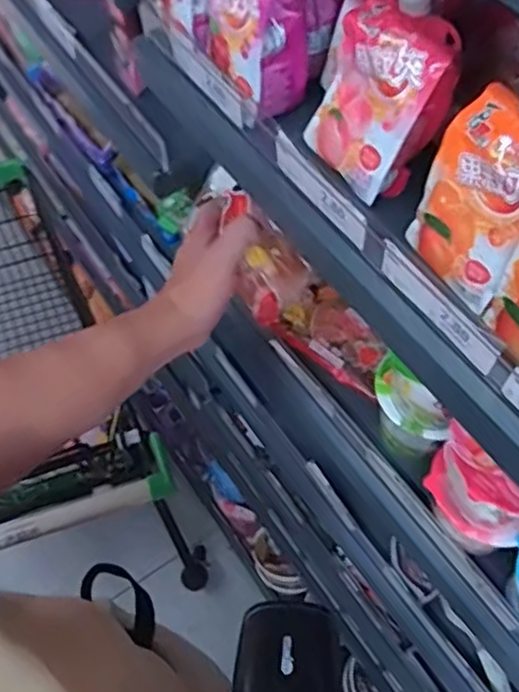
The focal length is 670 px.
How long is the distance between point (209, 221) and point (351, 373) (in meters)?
0.22

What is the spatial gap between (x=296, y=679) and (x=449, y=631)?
0.47 m

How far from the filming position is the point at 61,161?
1459 millimetres

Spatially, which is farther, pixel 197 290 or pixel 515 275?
pixel 197 290

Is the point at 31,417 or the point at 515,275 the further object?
the point at 31,417

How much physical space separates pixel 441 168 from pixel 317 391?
320 millimetres

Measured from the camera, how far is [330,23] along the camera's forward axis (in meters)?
0.52

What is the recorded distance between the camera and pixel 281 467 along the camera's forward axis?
43.14 inches

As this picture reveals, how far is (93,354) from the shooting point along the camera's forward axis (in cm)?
52.2

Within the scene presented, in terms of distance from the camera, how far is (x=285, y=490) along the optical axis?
43.15 inches

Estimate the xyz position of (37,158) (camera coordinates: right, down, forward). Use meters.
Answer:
(-0.512, -0.430, 1.548)

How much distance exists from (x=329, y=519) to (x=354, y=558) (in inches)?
2.79

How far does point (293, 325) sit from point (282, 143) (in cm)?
28.3

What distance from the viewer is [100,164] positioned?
3.675 feet

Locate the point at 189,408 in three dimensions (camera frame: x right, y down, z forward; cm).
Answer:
(-17.7, 15.9, 167.0)

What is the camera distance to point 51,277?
1605 mm

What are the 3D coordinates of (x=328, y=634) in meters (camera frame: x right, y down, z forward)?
(0.042, 0.178, 0.404)

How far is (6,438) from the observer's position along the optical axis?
499 millimetres

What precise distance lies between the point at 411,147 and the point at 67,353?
0.29 metres

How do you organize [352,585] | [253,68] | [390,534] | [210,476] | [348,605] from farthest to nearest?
[210,476], [348,605], [352,585], [390,534], [253,68]

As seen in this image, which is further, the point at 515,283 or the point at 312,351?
the point at 312,351

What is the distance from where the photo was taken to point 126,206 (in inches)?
41.56

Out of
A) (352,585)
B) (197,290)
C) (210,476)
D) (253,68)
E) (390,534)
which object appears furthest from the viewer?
(210,476)
